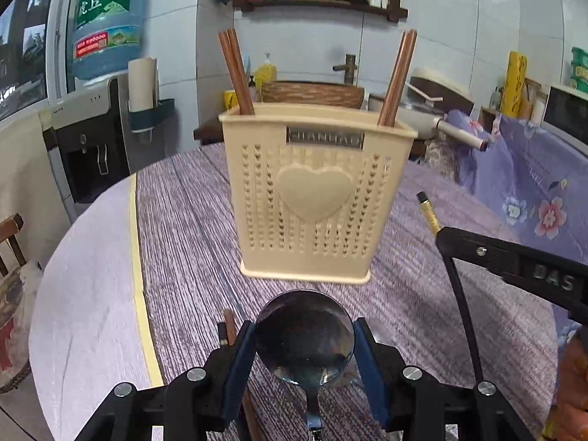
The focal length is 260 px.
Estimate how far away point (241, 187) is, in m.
0.189
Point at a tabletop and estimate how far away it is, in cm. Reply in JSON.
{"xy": [194, 245], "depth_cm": 28.4}
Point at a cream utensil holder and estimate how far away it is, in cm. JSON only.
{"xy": [316, 190], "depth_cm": 18.8}
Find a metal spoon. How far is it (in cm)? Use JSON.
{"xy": [304, 340], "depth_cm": 10.7}
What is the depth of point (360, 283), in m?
0.254
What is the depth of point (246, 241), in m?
0.228
